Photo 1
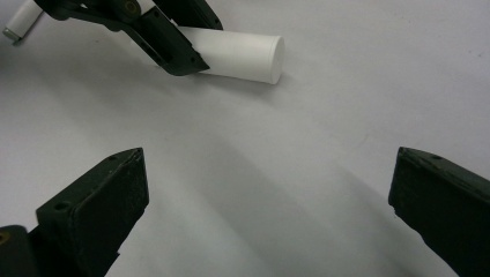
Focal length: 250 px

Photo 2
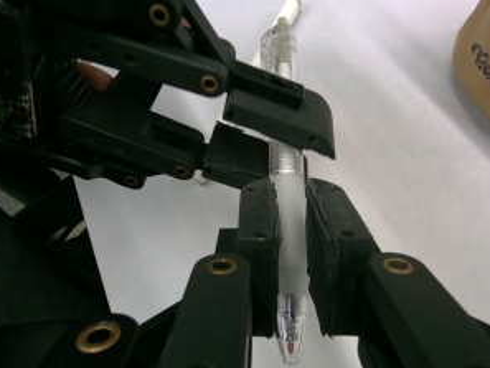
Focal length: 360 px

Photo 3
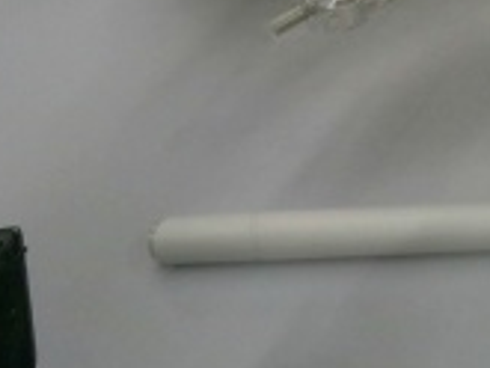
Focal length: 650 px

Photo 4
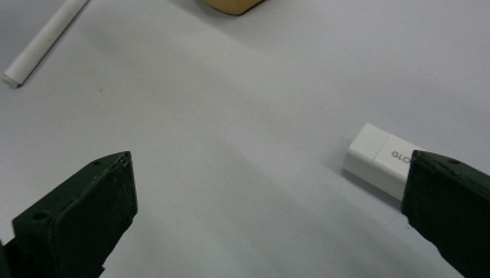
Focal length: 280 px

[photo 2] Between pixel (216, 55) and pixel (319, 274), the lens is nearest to pixel (319, 274).
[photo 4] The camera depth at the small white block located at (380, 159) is 4.7 in.
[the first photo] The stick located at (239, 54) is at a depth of 5.2 in.
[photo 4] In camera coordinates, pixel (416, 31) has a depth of 7.1 in.
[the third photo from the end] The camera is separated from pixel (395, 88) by 8.2 in.
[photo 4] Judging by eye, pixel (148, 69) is 7.8 in from the camera.
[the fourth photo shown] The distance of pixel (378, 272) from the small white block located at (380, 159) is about 1.8 in.
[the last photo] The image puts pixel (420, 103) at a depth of 6.0 in.
